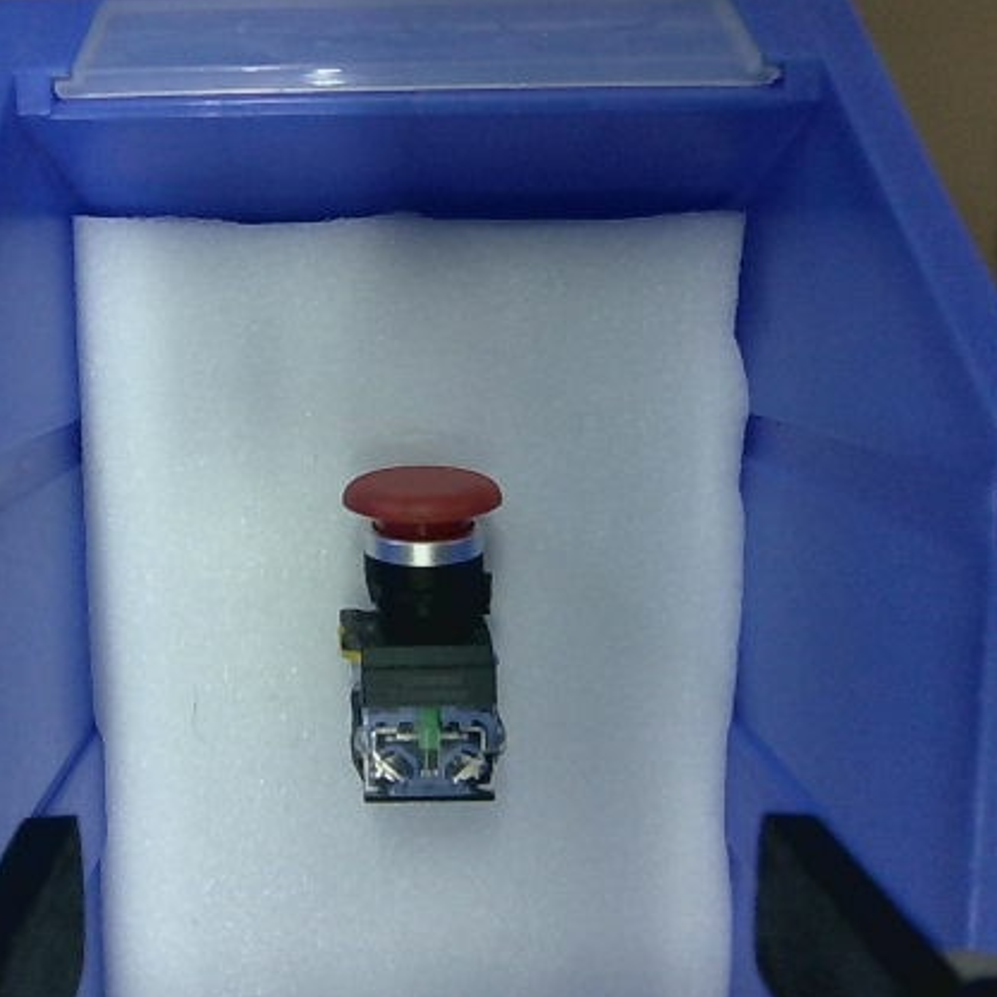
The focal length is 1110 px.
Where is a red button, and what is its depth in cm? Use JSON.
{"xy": [419, 505], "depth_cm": 25.4}
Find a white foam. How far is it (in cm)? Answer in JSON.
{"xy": [271, 362], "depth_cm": 28.5}
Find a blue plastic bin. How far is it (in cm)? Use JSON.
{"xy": [902, 472], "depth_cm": 20.6}
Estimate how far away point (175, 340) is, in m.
0.28
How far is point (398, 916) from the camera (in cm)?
30.3
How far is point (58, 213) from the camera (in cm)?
26.8
